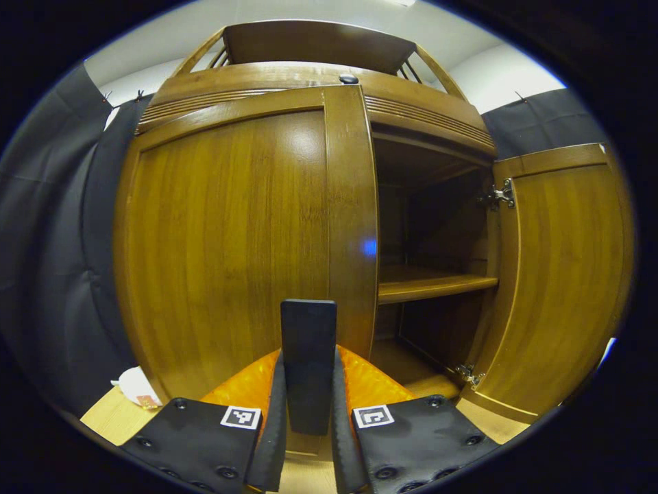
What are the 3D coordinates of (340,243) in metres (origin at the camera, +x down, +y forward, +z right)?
(-0.003, 0.154, 0.009)

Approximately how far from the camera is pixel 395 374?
1.344 ft

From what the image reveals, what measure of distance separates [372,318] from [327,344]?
50 millimetres

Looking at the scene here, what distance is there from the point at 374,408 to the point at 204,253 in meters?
0.171

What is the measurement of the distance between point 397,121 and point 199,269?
0.993ft

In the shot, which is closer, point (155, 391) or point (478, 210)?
point (155, 391)

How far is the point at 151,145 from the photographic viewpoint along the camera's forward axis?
0.162 meters

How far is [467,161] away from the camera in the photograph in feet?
0.919

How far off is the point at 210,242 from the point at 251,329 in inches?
3.48

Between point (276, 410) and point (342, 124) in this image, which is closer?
point (276, 410)

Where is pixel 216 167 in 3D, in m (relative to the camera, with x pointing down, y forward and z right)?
(-0.080, 0.160, -0.096)

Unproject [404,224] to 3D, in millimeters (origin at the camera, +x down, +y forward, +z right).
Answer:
(-74, 611, 222)

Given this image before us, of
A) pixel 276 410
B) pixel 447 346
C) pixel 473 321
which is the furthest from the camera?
pixel 447 346

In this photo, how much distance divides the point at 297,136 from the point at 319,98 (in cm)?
5.2

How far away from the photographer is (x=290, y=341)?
11.3 centimetres

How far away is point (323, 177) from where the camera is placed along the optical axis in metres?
0.157

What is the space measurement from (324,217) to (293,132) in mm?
86

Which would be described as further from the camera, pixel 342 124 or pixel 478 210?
pixel 478 210

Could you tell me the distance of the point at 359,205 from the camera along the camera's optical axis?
15.3 centimetres

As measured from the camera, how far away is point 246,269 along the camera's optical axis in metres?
0.159

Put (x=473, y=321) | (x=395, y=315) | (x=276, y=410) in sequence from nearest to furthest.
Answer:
1. (x=276, y=410)
2. (x=473, y=321)
3. (x=395, y=315)

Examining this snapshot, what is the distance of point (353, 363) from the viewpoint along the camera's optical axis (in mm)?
114

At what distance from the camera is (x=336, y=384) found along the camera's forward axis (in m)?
0.089
